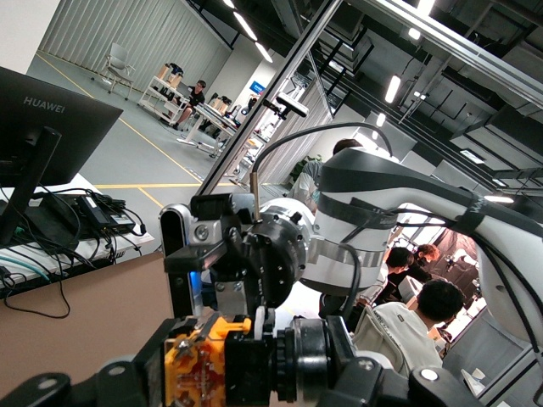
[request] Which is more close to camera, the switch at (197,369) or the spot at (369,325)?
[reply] In this photo, of the switch at (197,369) and the spot at (369,325), the one closer to the camera is the switch at (197,369).
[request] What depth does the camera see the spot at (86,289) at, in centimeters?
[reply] From the lens, the spot at (86,289) is about 88.3 centimeters away.
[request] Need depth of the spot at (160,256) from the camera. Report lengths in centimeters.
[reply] Measured from the camera, the spot at (160,256) is 125.5 centimeters away.
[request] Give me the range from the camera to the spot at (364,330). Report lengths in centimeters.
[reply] From where the picture was taken, the spot at (364,330) is about 186.6 centimeters away.
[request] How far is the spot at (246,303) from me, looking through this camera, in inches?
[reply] The distance from the camera to the spot at (246,303) is 11.4 inches.
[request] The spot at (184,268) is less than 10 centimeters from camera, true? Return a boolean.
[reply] False
